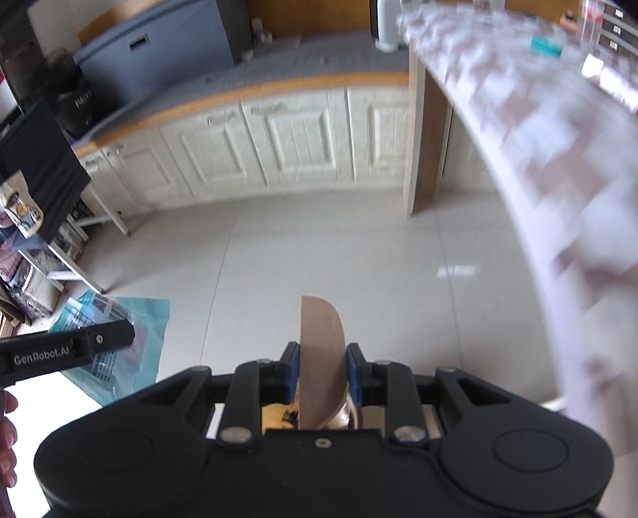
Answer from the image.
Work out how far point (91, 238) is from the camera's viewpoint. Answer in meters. 1.285 meters
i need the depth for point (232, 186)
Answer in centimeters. 115.1 centimeters
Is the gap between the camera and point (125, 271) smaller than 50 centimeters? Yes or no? no
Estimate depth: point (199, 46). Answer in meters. 0.764 meters
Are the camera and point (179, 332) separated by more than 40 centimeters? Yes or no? yes
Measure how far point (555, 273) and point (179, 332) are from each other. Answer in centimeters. 101.8 centimeters
